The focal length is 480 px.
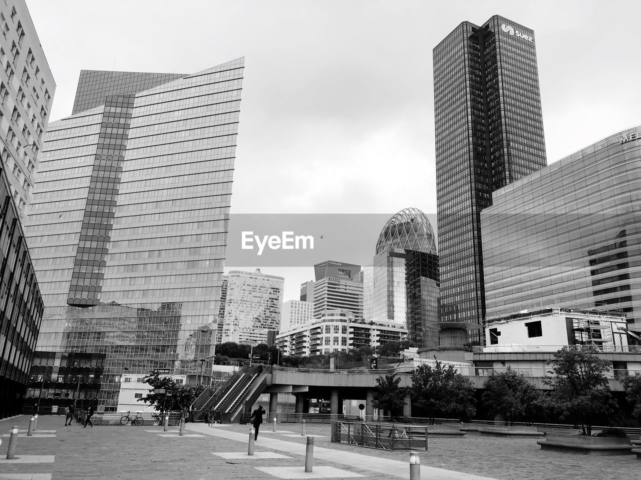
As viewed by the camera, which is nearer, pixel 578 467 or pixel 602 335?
pixel 578 467

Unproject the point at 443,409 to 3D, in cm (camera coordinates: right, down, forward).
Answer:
(1099, 1520, 4278)

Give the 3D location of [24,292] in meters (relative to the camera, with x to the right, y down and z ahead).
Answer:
(-32.10, 5.68, 51.94)

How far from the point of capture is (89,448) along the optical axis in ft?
68.5

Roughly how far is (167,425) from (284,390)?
25520 millimetres

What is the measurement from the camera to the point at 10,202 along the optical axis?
39.4m

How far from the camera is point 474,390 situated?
52.4 meters

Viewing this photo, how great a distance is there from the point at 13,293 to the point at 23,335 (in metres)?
13.3

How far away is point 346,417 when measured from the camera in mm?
51094

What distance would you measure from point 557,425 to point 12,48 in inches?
2778

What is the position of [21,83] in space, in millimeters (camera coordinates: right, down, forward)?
(-34966, -18318, 56000)

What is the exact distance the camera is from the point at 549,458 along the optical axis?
2250cm

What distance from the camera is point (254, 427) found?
2422cm

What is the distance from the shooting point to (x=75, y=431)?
32.4m

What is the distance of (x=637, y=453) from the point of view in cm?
2319

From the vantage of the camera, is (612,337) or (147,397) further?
(612,337)

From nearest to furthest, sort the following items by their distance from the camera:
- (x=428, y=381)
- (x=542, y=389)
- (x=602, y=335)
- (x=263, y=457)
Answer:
(x=263, y=457), (x=428, y=381), (x=542, y=389), (x=602, y=335)

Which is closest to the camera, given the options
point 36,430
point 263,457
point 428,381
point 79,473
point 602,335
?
point 79,473

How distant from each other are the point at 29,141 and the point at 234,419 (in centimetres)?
4315

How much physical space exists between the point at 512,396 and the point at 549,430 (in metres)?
6.08

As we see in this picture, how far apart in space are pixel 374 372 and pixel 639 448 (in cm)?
3666

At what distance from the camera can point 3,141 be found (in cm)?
5244
